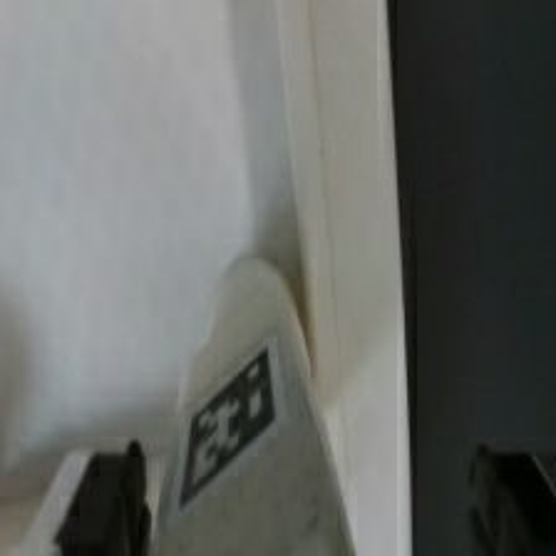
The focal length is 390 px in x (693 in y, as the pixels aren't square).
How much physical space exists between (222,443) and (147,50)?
0.279 ft

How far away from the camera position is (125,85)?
0.131m

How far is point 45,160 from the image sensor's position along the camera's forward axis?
0.432 ft

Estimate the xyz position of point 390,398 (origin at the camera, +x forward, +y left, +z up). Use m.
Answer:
(0.124, -0.034, -0.022)

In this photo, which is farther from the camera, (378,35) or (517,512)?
(378,35)

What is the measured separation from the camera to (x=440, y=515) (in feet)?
0.538

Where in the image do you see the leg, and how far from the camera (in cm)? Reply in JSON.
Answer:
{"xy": [249, 435], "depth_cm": 7.8}

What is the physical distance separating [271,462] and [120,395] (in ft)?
0.306

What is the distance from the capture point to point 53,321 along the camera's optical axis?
13.8 centimetres

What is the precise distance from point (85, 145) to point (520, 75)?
15.3cm

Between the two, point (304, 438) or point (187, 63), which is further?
point (187, 63)

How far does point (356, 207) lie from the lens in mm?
115

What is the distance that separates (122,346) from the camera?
0.465 feet

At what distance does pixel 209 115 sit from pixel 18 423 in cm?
9.3

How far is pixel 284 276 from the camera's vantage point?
143mm

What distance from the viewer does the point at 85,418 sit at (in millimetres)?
144

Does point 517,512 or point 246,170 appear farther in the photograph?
point 246,170

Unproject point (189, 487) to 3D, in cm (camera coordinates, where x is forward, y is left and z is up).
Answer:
(7.7, 1.8, -2.4)
